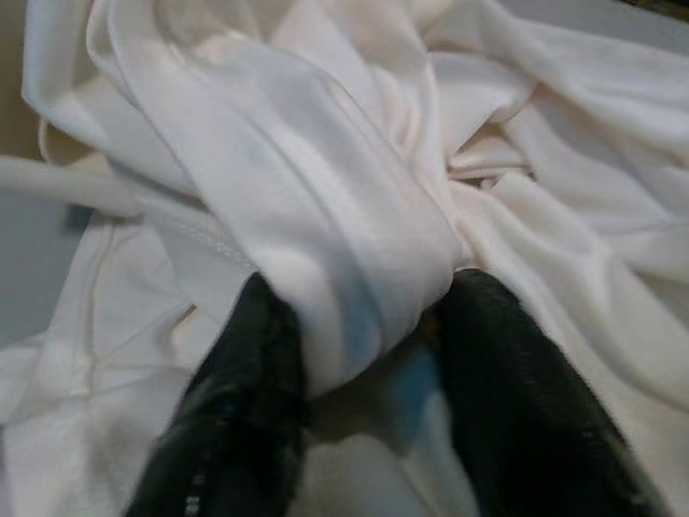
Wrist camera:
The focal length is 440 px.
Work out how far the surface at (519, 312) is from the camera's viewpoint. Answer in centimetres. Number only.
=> 7.4
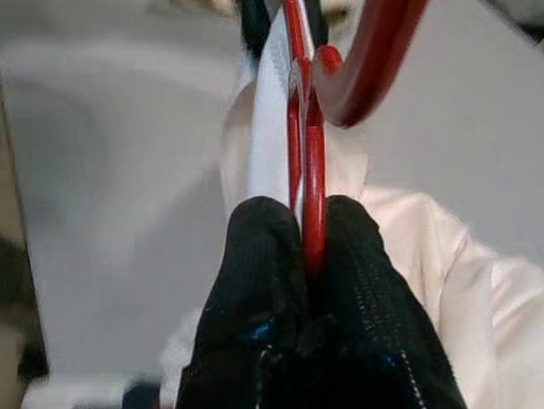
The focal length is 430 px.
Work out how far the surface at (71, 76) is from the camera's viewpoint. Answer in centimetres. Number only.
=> 35.8
